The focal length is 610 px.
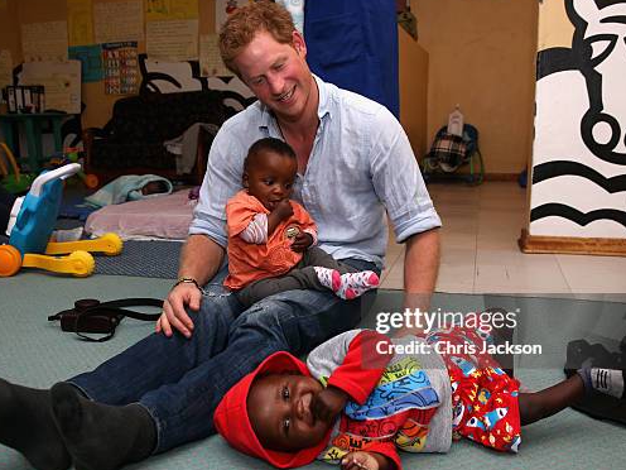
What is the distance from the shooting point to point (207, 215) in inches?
58.8

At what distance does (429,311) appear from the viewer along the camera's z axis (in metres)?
1.27

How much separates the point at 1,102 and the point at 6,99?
0.17 m

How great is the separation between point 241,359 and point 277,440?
20 cm

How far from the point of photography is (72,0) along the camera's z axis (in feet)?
19.0

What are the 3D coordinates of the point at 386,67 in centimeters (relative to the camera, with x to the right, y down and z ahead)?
(28, -63, 232)

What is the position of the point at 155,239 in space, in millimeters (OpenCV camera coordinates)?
(-793, 22, 3030)

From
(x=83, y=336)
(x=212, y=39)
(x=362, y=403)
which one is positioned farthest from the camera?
(x=212, y=39)

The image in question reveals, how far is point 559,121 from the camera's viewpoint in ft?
8.48

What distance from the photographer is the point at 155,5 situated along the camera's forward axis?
558cm

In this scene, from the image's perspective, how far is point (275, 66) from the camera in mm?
1290

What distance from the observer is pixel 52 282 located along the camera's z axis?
2251mm

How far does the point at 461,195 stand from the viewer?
15.6 feet

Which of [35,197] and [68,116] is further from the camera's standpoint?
[68,116]

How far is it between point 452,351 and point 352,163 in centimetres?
51

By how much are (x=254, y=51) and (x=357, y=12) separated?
38.5 inches

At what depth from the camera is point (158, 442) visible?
1.01 m

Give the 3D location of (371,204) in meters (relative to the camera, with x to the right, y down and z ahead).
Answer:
(0.14, -0.07, 1.48)

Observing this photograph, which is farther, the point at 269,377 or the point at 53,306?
the point at 53,306

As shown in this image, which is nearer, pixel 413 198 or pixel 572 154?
pixel 413 198

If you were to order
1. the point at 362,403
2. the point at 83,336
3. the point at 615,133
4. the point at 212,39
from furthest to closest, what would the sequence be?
the point at 212,39 → the point at 615,133 → the point at 83,336 → the point at 362,403

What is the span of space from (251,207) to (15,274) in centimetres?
140

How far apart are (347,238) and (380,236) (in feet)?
0.32
